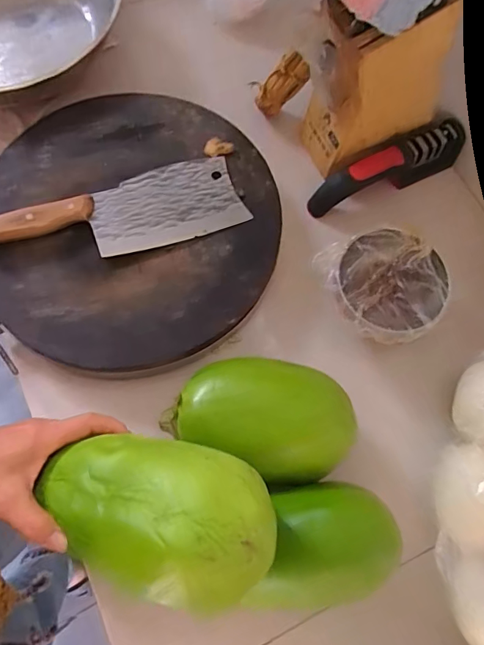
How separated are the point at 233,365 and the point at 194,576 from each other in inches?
7.34

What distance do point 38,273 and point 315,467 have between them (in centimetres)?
34.2

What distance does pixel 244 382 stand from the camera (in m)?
0.416

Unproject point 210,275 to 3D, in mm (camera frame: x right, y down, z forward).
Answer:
(-34, -50, 504)

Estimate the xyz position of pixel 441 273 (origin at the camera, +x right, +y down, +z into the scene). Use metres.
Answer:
(0.206, -0.050, 0.488)

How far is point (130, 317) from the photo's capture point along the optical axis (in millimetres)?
484

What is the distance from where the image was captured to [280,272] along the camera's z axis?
1.920ft

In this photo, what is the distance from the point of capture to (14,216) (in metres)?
0.491

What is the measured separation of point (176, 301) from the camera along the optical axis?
1.613ft

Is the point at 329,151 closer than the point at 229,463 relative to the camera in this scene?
No

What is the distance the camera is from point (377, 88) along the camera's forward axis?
1.520 feet

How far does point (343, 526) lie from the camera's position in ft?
1.258

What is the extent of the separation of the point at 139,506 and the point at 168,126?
43.0 centimetres

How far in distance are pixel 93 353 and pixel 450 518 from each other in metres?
0.370

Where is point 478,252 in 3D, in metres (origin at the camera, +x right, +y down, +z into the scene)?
(0.297, -0.088, 0.592)

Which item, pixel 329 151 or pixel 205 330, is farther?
pixel 329 151

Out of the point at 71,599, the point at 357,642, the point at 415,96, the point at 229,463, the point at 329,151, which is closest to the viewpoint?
the point at 229,463

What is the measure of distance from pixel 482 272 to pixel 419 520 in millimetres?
311

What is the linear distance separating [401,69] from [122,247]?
1.073ft

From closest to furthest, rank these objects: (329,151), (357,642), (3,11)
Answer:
(357,642), (329,151), (3,11)

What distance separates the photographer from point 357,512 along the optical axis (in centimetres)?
38.5

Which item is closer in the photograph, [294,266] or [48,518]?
[48,518]

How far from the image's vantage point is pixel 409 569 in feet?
1.518
